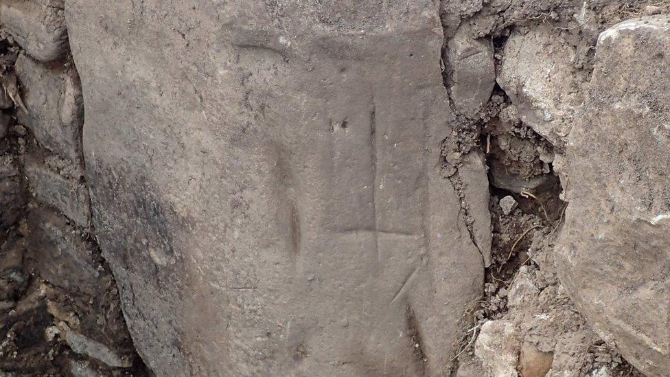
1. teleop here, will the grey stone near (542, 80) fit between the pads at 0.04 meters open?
Nope.
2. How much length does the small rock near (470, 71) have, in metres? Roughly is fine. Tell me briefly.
I make the small rock near (470, 71) about 0.1 meters.
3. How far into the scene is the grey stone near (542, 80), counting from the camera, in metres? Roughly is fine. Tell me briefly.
That's 1.3 meters.
